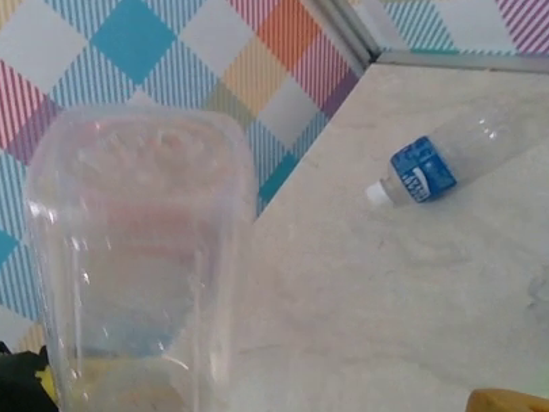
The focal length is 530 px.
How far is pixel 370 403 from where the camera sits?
1.744ft

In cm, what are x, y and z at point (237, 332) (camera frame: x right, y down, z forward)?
(-4.9, 16.6, 69.2)

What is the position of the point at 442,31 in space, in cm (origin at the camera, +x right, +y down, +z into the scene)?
(22.4, -23.4, 75.5)

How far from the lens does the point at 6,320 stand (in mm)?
683

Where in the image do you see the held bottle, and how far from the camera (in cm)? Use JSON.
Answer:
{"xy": [143, 287], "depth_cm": 13.7}

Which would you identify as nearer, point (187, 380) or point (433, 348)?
point (187, 380)

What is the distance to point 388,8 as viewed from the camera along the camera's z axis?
786mm

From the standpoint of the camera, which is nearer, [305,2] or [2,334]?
[2,334]

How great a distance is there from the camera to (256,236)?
0.780 meters

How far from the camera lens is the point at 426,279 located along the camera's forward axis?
0.576 m

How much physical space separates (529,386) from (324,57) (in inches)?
22.87

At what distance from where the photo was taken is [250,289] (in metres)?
0.728

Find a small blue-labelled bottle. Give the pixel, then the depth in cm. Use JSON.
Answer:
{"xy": [430, 164], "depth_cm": 58.6}

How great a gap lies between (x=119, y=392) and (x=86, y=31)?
0.595 meters

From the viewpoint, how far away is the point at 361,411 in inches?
20.96

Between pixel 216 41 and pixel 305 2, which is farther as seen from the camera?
pixel 305 2

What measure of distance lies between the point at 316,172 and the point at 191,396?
63.6 cm

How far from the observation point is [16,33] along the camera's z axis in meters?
0.603

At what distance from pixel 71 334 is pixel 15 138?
571 mm
